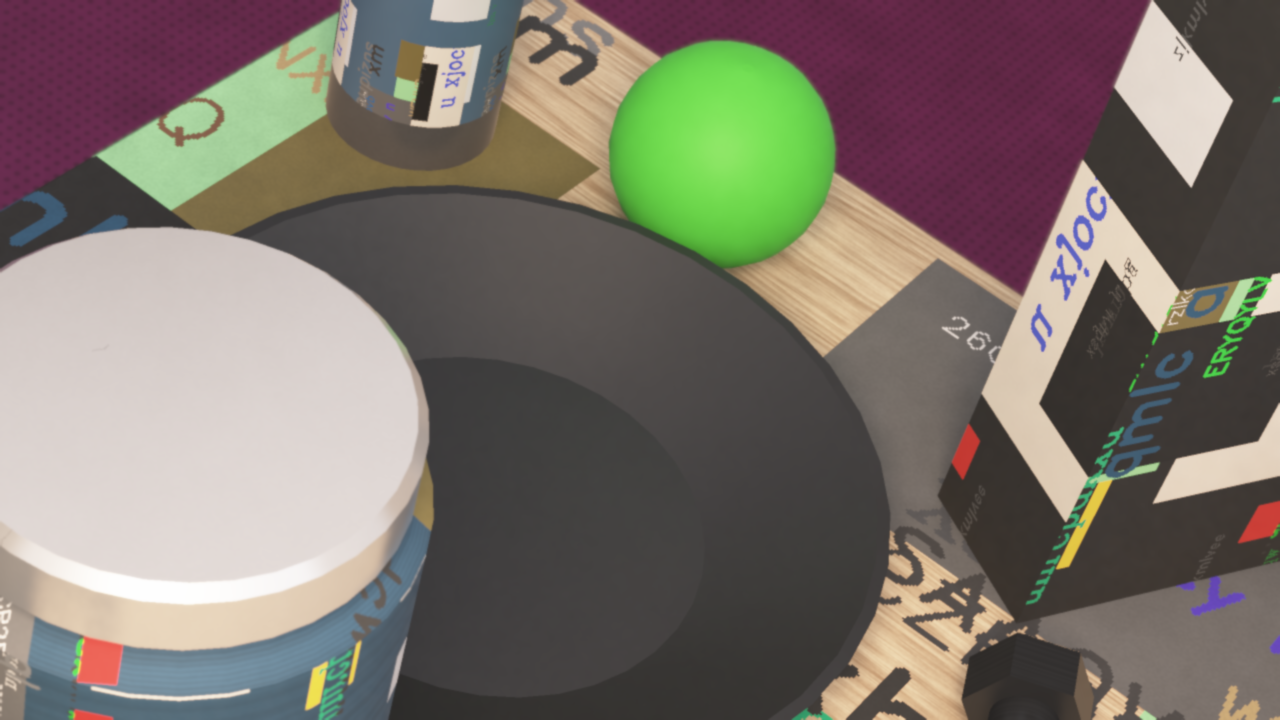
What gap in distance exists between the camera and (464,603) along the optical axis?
57.6 cm

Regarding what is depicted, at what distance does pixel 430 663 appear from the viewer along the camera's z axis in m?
0.56

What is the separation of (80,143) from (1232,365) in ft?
5.00

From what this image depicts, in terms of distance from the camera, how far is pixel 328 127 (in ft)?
2.23

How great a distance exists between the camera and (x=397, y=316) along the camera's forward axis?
2.054ft

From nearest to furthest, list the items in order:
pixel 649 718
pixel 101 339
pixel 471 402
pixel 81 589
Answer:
pixel 81 589 < pixel 101 339 < pixel 649 718 < pixel 471 402

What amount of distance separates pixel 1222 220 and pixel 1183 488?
9.3 centimetres

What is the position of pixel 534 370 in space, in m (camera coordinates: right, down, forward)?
(-0.025, 0.002, 0.630)

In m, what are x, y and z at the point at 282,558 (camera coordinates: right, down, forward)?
(-0.052, 0.029, 0.384)

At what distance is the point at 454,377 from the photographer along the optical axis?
2.044 feet

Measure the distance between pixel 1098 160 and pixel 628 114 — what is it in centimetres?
13.9

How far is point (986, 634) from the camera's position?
1.990 feet

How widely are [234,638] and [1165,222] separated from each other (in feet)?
0.76

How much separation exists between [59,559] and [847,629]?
0.761 feet

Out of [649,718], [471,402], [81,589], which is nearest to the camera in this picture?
[81,589]

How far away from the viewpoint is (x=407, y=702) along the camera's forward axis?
549 mm

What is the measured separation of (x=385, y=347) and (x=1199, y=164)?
186 mm

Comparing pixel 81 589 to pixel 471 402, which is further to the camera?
pixel 471 402

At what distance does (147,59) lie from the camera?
205.9cm

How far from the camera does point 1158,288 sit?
0.54 m

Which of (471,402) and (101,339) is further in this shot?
(471,402)

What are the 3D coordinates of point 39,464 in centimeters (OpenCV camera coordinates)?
(-8.8, 1.5, 38.7)

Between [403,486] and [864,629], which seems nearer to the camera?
[403,486]
